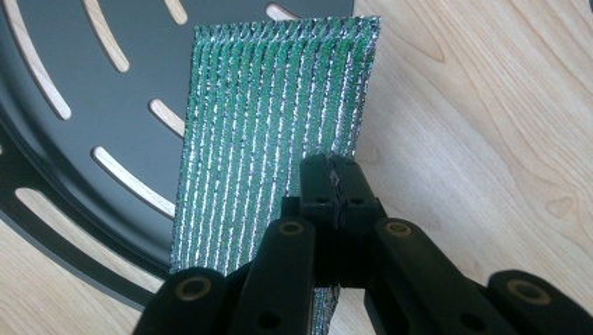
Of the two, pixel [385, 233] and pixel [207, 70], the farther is pixel [207, 70].
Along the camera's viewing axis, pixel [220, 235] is 0.137 m out.
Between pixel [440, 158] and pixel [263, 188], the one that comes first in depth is pixel [263, 188].
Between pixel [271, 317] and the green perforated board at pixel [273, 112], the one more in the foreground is pixel [271, 317].
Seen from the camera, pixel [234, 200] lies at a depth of 0.133 m.
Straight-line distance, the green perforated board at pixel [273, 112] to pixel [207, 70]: 0.033 m.
